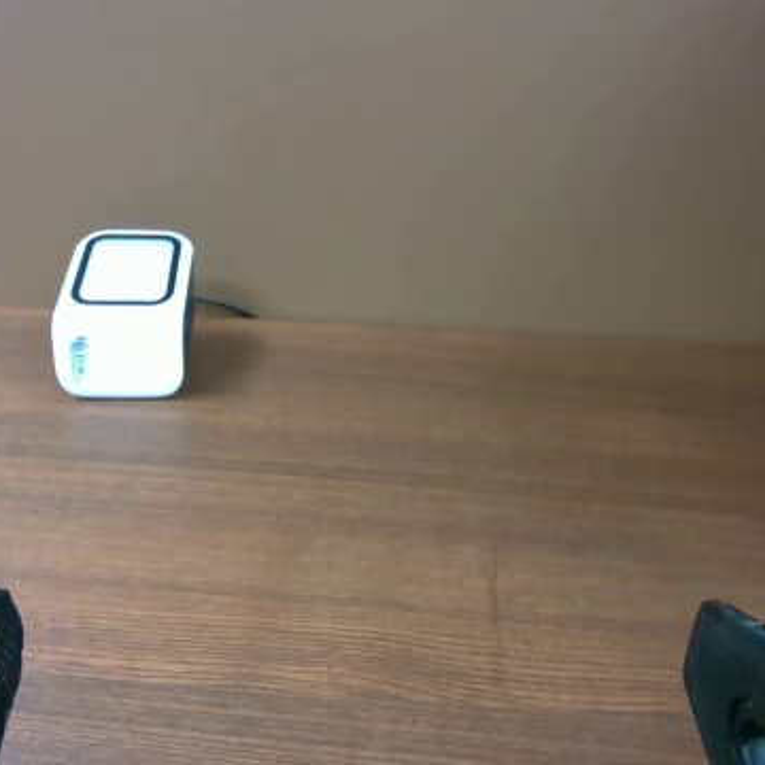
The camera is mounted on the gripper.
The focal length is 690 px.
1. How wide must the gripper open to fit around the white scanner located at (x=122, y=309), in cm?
9.4
